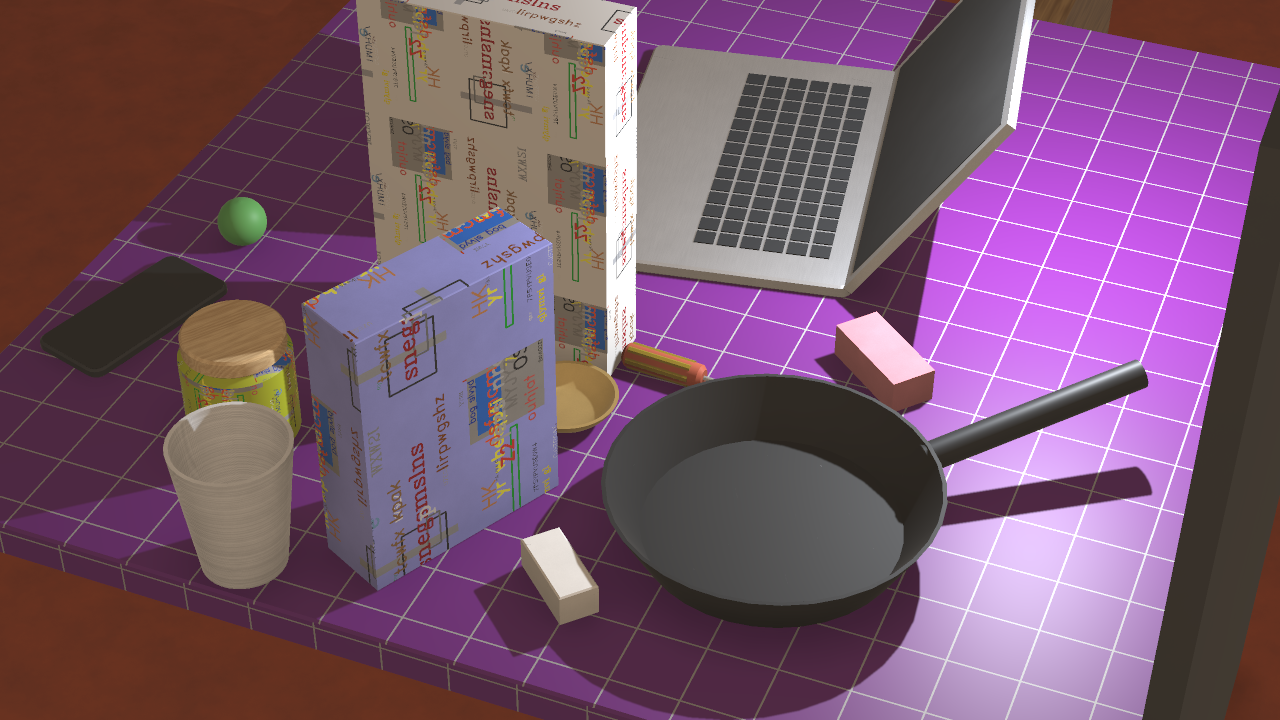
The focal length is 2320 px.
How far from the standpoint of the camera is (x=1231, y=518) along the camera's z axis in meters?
1.31

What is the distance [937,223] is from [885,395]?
245mm

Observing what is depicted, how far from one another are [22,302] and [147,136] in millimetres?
413

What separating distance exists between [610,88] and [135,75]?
2.08m

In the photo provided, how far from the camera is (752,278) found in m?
1.85

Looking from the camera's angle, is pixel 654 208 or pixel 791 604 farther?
pixel 654 208

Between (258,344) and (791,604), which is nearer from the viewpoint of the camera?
(791,604)

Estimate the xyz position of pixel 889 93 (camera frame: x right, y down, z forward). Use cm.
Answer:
(22.2, -23.7, 206.4)

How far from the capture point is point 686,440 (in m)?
1.69

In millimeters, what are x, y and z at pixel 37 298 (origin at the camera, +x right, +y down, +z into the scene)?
(-804, -82, 3099)

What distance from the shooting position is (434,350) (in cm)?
151.0

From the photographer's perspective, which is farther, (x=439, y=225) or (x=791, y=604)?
(x=439, y=225)

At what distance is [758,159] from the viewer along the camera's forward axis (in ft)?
6.50

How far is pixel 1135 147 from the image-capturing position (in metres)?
2.02

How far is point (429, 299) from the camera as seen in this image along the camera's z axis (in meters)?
1.49

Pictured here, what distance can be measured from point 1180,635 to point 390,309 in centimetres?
53.5

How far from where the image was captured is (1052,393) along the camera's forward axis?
1661 millimetres
